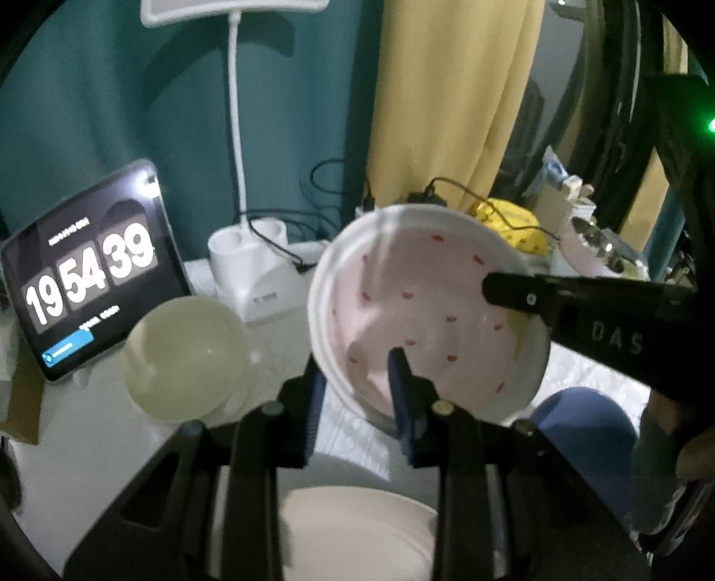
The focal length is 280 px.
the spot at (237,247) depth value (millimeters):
274
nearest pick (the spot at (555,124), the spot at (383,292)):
spot at (383,292)
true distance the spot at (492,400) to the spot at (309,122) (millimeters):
320
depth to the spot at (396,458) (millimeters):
199
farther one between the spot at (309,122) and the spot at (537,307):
spot at (309,122)
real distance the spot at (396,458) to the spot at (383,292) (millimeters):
145
